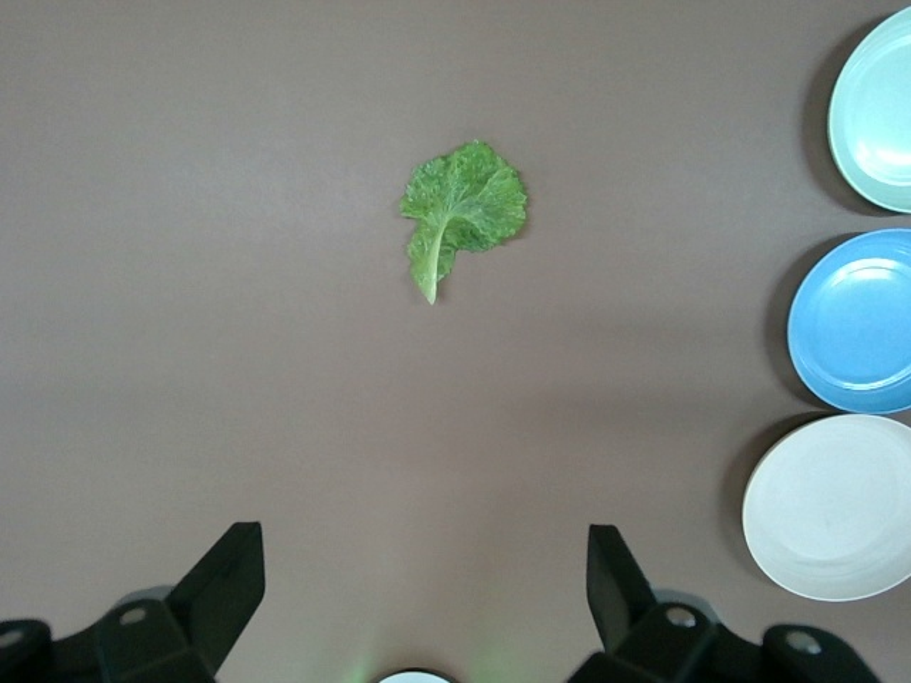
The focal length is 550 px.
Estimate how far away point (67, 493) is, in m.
0.669
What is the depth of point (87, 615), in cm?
69.9
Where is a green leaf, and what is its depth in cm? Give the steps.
Pixel: (466, 198)
Opposite edges: (408, 249), (509, 164)
Size in pixels = √((509 - 408)² + (249 - 164)²) = 132 px
True size ≈ 13.9 cm
Depth = focal length · true size / size in pixels = 550 · 13.9 / 132 = 57.9 cm
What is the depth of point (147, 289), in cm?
62.1
